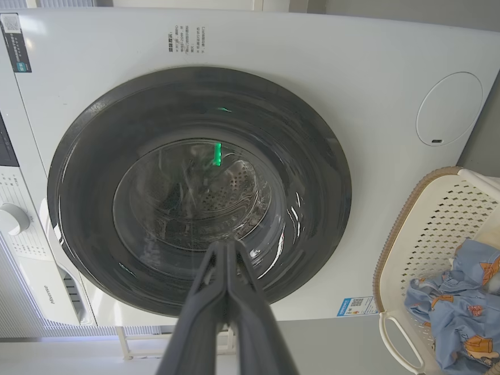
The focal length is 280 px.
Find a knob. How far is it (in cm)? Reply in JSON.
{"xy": [11, 218], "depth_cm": 44.1}
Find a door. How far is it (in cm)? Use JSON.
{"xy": [309, 169], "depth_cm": 39.3}
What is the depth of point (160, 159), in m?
0.428
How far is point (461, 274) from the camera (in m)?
0.374
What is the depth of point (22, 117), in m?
0.365
